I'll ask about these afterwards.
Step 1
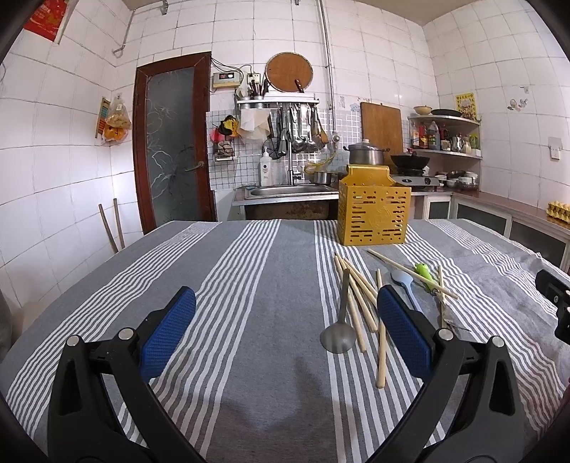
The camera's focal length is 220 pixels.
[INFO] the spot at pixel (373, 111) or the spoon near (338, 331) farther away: the spot at pixel (373, 111)
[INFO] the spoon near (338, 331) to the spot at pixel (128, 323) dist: 0.26 m
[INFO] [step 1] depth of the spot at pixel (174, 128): 1.40 m
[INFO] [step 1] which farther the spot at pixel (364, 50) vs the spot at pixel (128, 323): the spot at pixel (364, 50)
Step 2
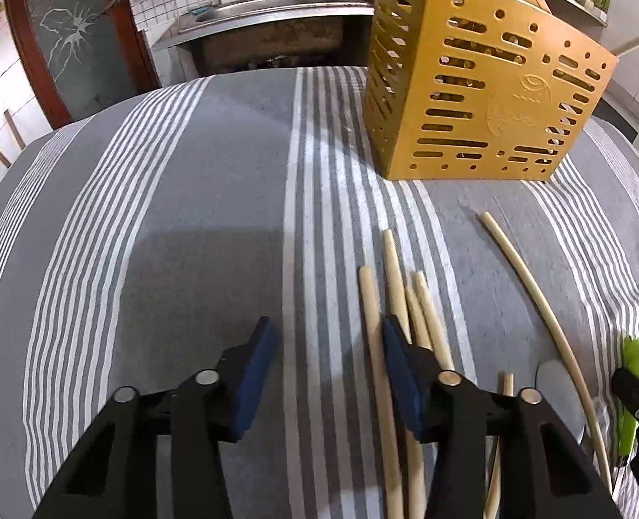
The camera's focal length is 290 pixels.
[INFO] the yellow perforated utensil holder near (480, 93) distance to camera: 0.11 m
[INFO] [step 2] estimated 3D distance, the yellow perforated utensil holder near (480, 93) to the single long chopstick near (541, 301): 0.12 m
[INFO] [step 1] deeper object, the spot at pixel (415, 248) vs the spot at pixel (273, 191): the spot at pixel (273, 191)
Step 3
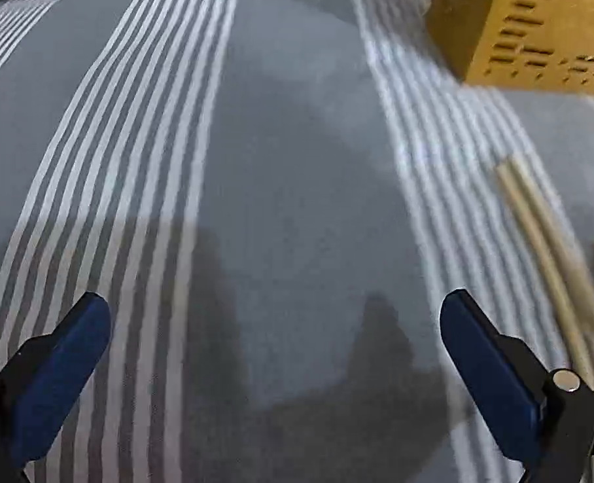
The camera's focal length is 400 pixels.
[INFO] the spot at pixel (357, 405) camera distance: 0.13 m
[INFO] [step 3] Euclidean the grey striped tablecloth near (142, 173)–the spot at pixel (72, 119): 0.07 m
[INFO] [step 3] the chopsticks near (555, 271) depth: 0.15 m
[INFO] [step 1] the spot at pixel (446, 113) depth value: 1.37 m
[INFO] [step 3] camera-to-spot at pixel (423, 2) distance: 0.28 m
